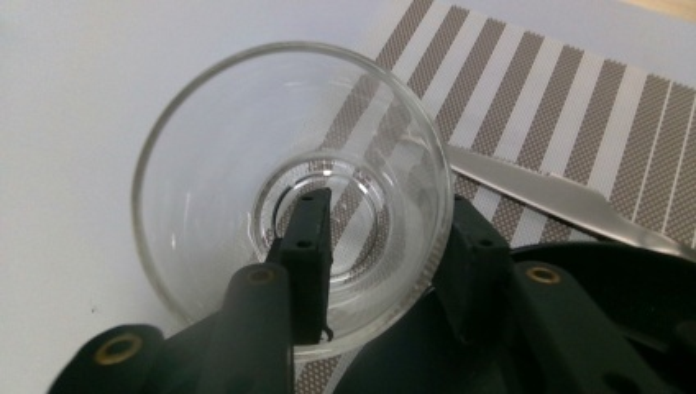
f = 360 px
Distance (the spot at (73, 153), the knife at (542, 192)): 24.0 centimetres
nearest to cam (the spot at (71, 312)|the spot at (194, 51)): the spot at (71, 312)
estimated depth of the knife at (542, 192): 16.8 centimetres
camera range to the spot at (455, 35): 20.5 centimetres
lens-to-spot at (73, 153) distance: 18.8 centimetres
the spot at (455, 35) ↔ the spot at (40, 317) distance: 25.3 centimetres
